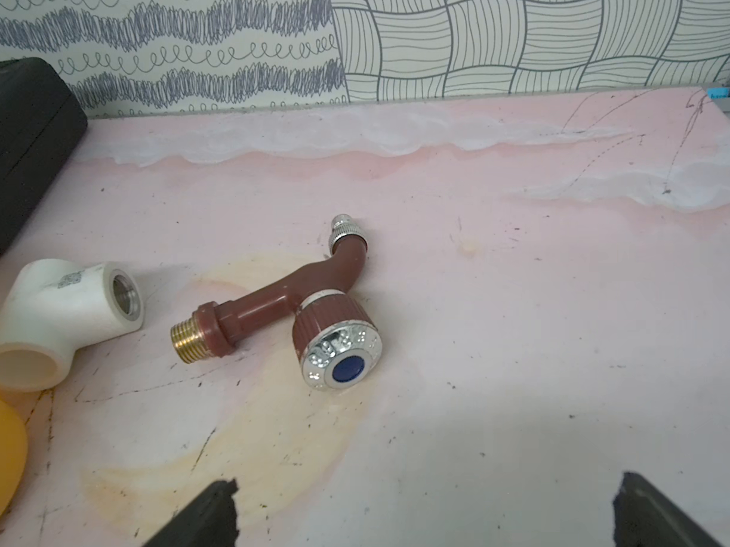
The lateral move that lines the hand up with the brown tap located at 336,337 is 1.5 in to the left.
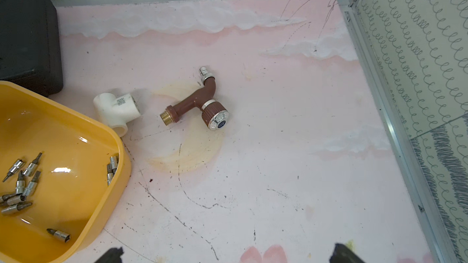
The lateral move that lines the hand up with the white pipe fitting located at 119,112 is 6.2 in to the left.
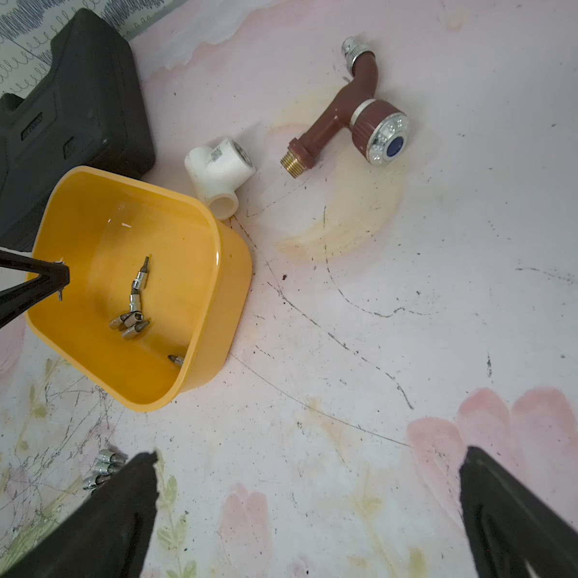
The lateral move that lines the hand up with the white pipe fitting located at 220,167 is 3.0 in to the left.
